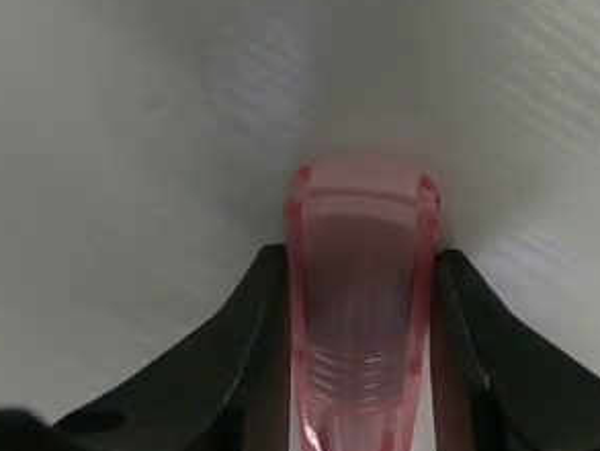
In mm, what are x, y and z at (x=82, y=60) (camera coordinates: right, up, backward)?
(-36, 28, -138)

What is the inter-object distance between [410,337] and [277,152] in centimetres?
4.0

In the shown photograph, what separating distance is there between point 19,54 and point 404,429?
0.098 metres

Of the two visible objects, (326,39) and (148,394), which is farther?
(326,39)

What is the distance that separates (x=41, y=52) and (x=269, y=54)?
1.53 inches

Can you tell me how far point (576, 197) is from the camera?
0.138m

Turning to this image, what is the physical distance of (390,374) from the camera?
148 mm

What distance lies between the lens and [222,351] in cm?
9.7

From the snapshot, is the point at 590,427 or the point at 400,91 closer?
the point at 590,427

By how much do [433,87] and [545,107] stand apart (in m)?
0.019

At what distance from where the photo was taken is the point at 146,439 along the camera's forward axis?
2.71 inches

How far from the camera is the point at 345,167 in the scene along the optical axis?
137mm

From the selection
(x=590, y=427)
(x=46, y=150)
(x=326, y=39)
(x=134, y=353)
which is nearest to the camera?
(x=590, y=427)

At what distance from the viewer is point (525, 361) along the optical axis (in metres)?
0.090

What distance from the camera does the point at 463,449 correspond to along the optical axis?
0.091 metres

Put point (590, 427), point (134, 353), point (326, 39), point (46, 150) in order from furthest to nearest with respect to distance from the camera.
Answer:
point (134, 353) → point (46, 150) → point (326, 39) → point (590, 427)

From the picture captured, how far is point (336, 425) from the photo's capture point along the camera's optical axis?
15.4 cm

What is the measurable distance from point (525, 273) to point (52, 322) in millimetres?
95

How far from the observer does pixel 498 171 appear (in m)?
0.137

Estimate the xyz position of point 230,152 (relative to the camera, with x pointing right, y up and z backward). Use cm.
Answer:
(-1.2, 1.3, -14.3)

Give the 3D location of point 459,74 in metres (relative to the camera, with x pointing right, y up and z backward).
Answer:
(0.026, 0.025, -0.129)

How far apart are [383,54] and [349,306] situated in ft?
0.142

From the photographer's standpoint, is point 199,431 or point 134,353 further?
point 134,353
